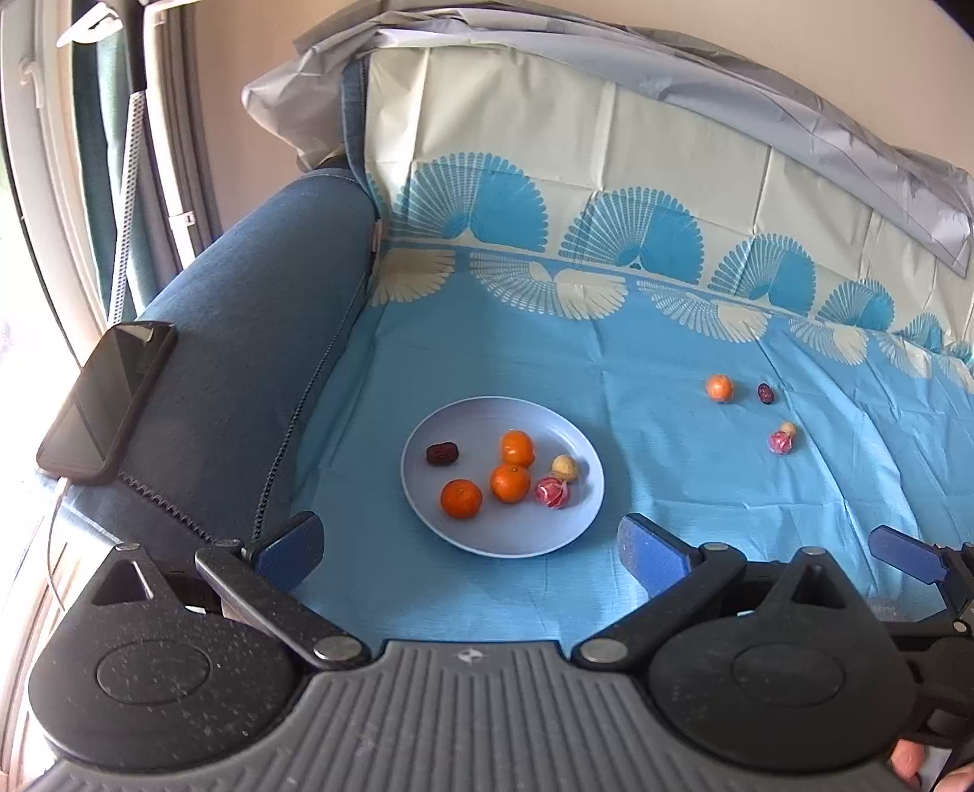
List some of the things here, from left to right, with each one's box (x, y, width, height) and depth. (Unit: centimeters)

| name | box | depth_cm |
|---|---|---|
| black smartphone | [37, 322, 139, 162] | 22.9 |
| gray curtain | [161, 5, 61, 248] | 65.6 |
| blue patterned tablecloth | [293, 161, 681, 487] | 55.5 |
| light blue plate | [401, 397, 203, 161] | 41.0 |
| dark red date | [426, 442, 33, 24] | 45.0 |
| small orange fruit | [440, 479, 43, 40] | 40.1 |
| small orange fruit | [490, 462, 41, 42] | 41.9 |
| small orange fruit | [500, 430, 35, 37] | 44.6 |
| red wrapped candy | [535, 476, 35, 32] | 41.8 |
| small orange fruit | [706, 374, 28, 28] | 55.2 |
| red wrapped candy | [768, 430, 25, 25] | 48.7 |

